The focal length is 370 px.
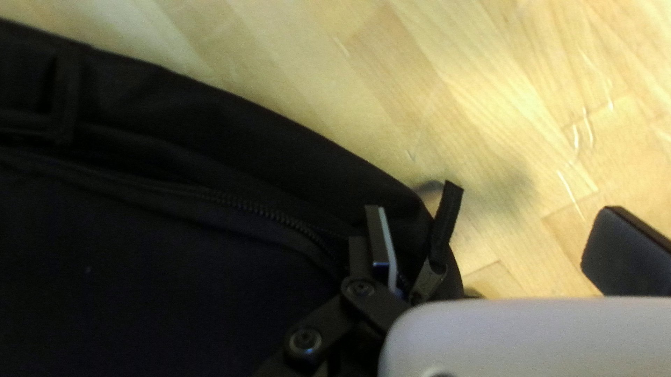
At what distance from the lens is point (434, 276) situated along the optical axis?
164 mm

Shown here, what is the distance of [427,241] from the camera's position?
0.568ft

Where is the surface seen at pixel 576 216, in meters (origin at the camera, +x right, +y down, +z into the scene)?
(0.120, 0.011, 0.181)

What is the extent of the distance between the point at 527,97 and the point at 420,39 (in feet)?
0.177

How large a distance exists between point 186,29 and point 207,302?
0.129m

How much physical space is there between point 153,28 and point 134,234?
0.333 feet

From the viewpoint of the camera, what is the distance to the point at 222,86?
0.186 metres

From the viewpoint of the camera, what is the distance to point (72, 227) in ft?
0.532

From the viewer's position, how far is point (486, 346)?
0.232 ft

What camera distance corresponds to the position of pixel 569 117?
16.2cm

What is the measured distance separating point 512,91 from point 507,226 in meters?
0.069

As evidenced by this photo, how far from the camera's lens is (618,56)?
5.85 inches

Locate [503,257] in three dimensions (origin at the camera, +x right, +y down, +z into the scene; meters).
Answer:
(0.092, 0.033, 0.198)

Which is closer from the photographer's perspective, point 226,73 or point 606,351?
point 606,351

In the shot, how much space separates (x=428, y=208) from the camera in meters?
0.194

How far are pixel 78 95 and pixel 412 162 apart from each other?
15.8cm

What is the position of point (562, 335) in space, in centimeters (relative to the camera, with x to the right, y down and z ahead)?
(4.5, 2.8, 7.2)

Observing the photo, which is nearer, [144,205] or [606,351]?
[606,351]

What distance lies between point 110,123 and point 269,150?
0.074 metres

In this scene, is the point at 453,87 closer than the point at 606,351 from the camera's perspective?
No

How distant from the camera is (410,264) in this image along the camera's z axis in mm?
172
